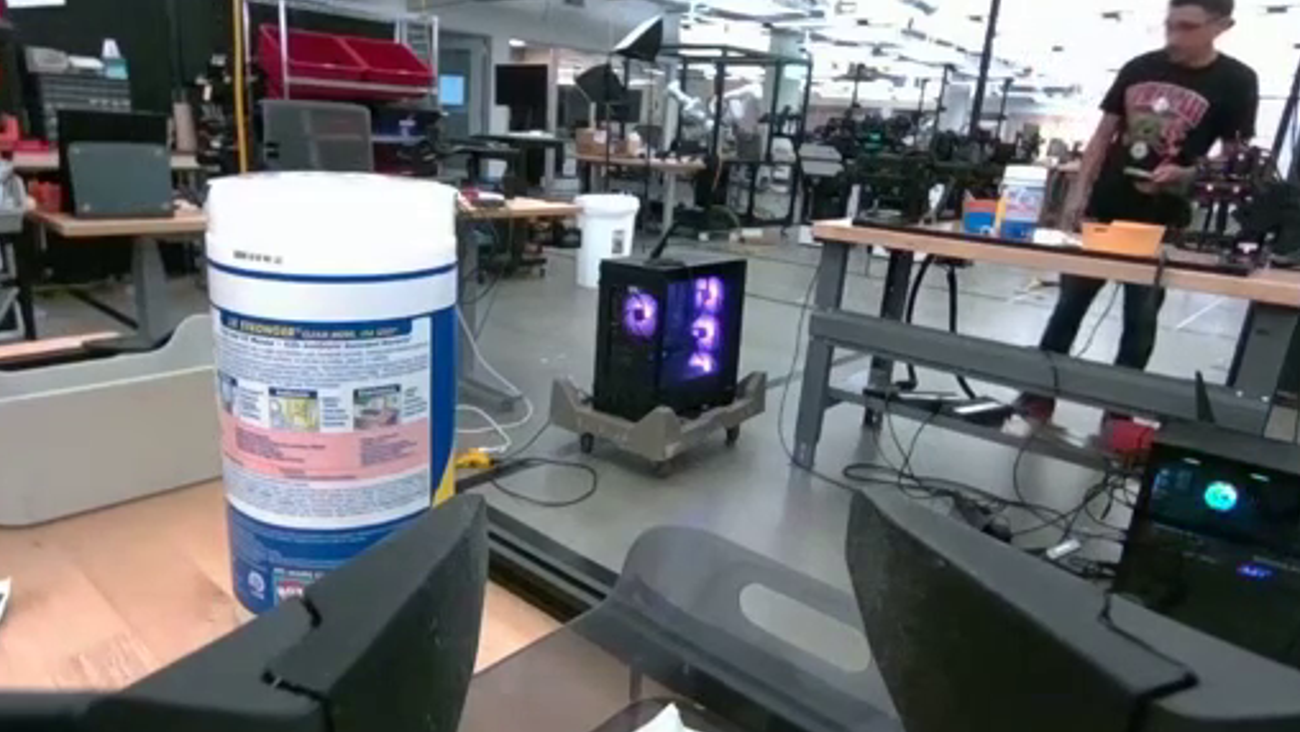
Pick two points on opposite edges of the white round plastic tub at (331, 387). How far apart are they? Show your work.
Actual span: about 10.7 cm
Opposite edges: (217, 395), (460, 380)
Span in the image = sqrt((460 - 217)^2 + (395 - 380)^2) = 243 px
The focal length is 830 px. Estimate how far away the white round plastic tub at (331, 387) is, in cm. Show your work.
Distance from the camera = focal length * actual span / span in the image = 830 * 10.7 / 243 = 36.5 cm
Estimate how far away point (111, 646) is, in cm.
39.5
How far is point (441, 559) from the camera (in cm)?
8.4
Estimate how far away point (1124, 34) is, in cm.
422.8
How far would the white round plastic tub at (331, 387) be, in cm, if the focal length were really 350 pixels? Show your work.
Distance from the camera = focal length * actual span / span in the image = 350 * 10.7 / 243 = 15.4 cm
